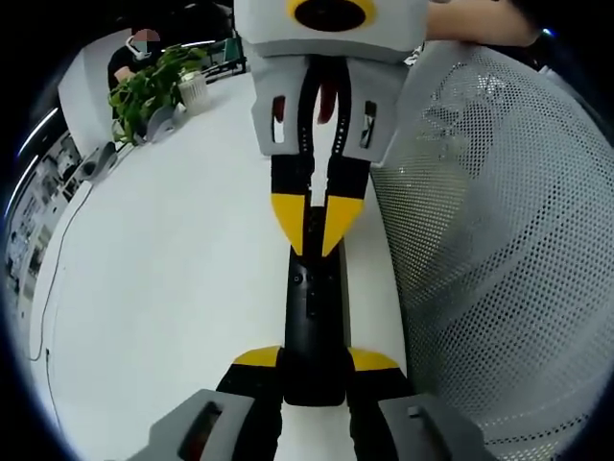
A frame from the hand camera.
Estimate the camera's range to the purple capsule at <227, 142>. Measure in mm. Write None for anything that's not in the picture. None
Find the white worktop. Give the pixel, then the depth in mm. Write None for anything that's not in the picture. <173, 288>, 164 mm
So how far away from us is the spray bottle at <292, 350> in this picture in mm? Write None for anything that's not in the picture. None
Camera distance of the black remote at <311, 318> in mm? Write None for anything that's not in the picture. 137
